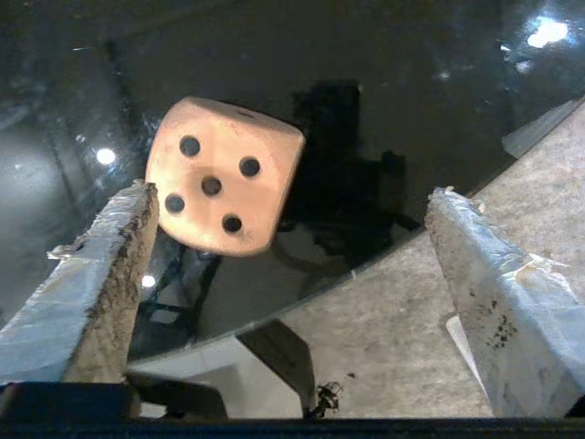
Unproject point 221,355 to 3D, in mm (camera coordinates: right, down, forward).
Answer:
(-77, 145, 413)

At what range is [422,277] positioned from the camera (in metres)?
0.62

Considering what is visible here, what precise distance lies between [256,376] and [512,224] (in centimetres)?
42.2

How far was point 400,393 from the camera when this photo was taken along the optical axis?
665mm

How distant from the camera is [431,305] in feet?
2.06

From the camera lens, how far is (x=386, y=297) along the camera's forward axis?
2.073ft

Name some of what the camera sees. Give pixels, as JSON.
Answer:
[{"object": "beige die", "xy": [223, 177]}]

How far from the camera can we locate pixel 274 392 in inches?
16.75

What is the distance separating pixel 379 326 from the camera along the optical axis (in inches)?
25.36

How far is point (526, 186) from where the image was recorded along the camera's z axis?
1.888ft

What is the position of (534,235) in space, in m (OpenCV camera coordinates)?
(0.342, 0.023, 0.589)

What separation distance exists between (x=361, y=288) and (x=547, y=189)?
293 mm

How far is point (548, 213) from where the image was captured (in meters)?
0.58

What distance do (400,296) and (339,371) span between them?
0.17 meters
